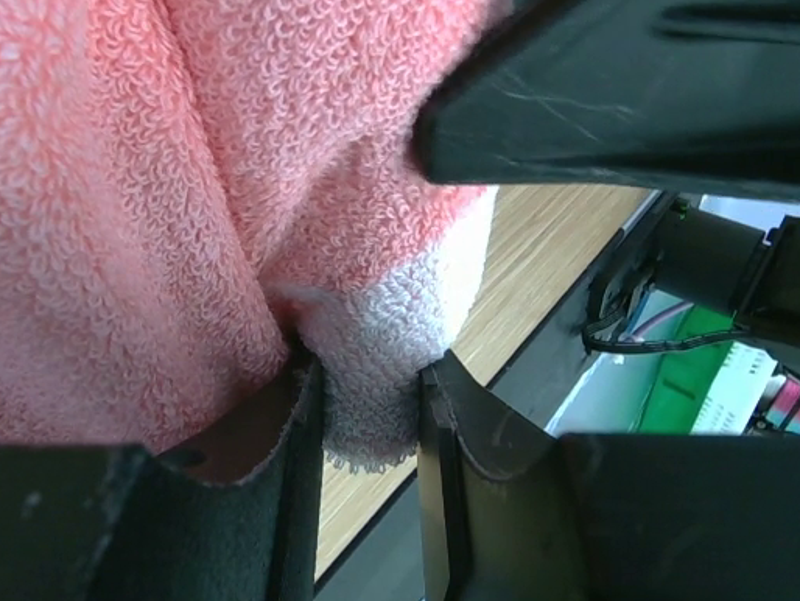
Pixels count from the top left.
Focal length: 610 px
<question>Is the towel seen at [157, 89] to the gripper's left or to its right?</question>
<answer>Left</answer>
